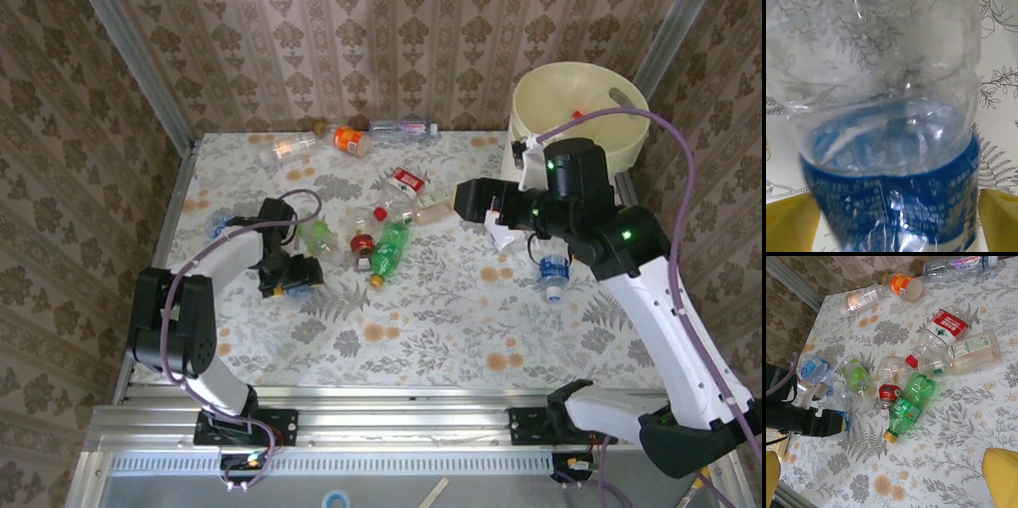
Estimate the distance between the fingertips and the red-and-white-labelled bottle at (946, 327). Reply in plain English. Answer: Straight-line range from the fingertips to the red-and-white-labelled bottle at (946, 327): 43.6 cm.
Estimate the distance between the fingertips and the green bottle at (911, 403). Reply in plain English. Answer: Straight-line range from the fingertips to the green bottle at (911, 403): 33.6 cm.
Estimate the distance between the fingertips and the small red-labelled bottle at (890, 393). Reply in plain English. Answer: Straight-line range from the fingertips to the small red-labelled bottle at (890, 393): 37.4 cm.
